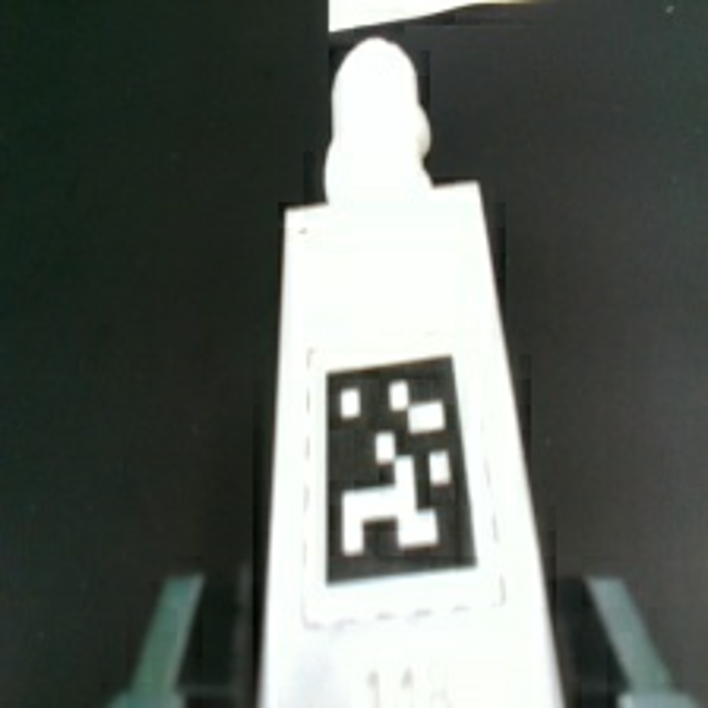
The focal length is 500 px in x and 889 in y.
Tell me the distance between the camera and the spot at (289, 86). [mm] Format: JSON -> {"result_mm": 163}
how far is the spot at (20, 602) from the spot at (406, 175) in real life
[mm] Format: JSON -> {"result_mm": 95}
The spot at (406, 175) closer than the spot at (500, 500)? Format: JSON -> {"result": false}
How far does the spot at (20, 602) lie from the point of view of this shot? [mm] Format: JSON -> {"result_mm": 105}
